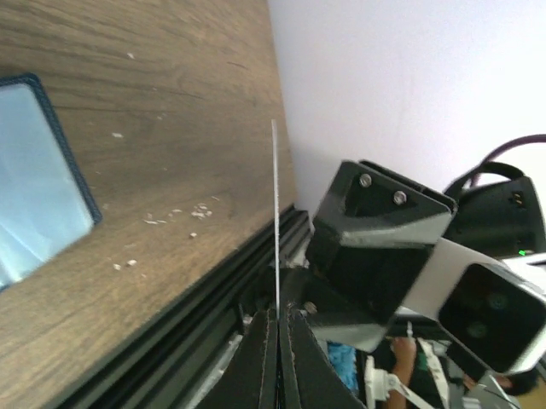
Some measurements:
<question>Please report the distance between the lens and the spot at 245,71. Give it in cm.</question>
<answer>52.6 cm</answer>
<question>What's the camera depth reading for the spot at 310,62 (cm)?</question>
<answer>71.4 cm</answer>
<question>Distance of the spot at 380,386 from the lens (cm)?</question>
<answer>134.5 cm</answer>
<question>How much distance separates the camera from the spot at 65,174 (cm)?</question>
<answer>21.0 cm</answer>
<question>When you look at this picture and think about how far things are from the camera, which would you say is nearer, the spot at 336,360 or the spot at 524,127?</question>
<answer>The spot at 524,127</answer>
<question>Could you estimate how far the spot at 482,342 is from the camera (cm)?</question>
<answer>16.7 cm</answer>
